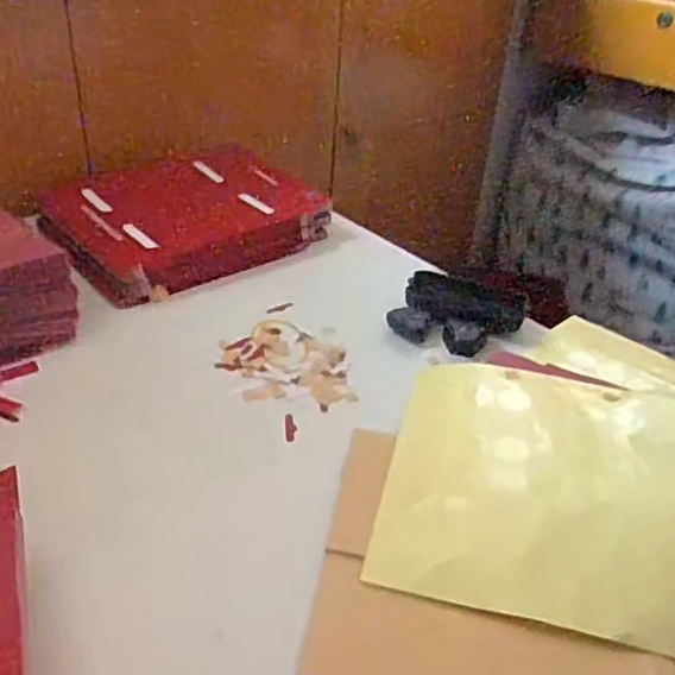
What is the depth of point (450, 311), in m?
0.62
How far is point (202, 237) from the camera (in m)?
0.72
